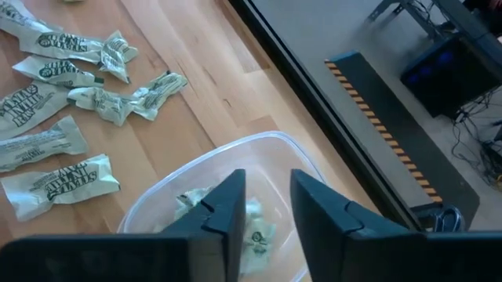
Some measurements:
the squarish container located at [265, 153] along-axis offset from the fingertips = 13 centimetres
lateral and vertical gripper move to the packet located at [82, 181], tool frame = left 12 centimetres, down 3 centimetres
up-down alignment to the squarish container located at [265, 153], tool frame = down 4 centimetres
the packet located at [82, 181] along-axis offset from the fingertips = 5 centimetres
